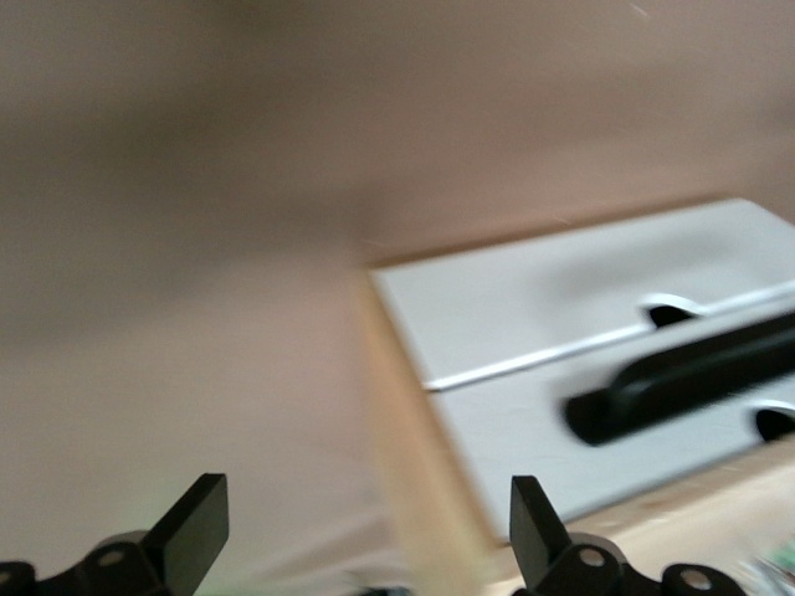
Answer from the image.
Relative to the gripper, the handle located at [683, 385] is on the right.
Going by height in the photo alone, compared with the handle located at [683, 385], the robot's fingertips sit lower.
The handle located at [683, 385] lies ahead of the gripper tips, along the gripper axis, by 7.4 cm.
